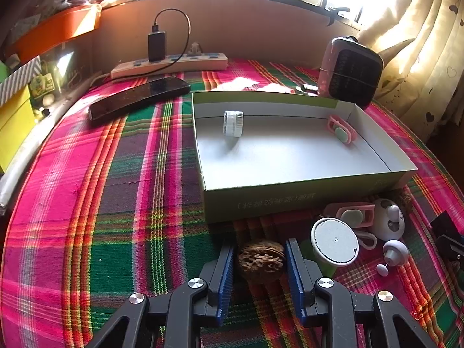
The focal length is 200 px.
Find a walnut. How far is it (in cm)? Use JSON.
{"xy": [260, 260], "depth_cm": 10.1}
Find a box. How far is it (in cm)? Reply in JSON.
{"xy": [285, 162], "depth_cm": 19.3}
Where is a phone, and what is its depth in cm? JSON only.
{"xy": [139, 97], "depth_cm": 22.3}
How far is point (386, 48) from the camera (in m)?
0.401
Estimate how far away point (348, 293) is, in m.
0.067
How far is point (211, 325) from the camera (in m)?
0.062
